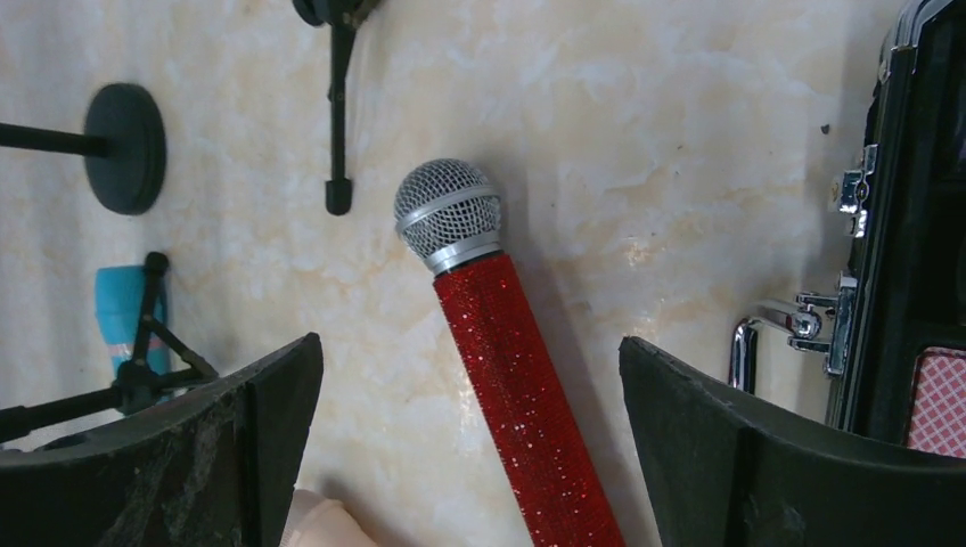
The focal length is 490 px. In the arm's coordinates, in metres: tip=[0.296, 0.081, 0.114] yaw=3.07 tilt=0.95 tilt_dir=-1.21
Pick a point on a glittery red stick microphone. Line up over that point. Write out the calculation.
Glittery red stick microphone: at (448, 199)
Spot straight below the gripper: (580, 312)
Offset right in the image ≈ -0.044 m
Offset up in the image ≈ 0.051 m
Image right, in the arm's axes = (cos(yaw), sin(yaw)) = (cos(3.07), sin(3.07)) = (-0.997, 0.072)
Image up, in the arm's axes = (-sin(yaw), cos(yaw)) = (-0.072, -0.997)
Move = offset right × image right + offset up × image up = -0.044 × (-0.997, 0.072) + 0.051 × (-0.072, -0.997) = (0.040, -0.054) m
New position = tip + move = (0.296, 0.081) + (0.040, -0.054) = (0.336, 0.027) m
Distance to move = √(0.040² + (-0.054)²) = 0.067 m
Lined up before moving (within 0.02 m)? 0.067 ≥ 0.02, so no
